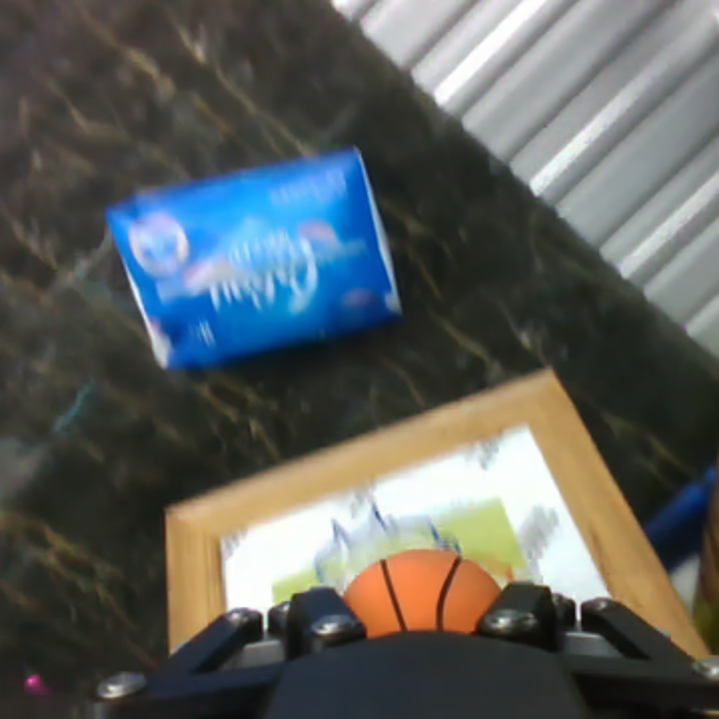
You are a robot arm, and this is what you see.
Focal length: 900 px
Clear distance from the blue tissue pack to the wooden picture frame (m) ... 0.07
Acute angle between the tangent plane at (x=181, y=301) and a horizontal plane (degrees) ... 12
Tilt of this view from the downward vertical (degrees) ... 15
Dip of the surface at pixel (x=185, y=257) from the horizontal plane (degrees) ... 14
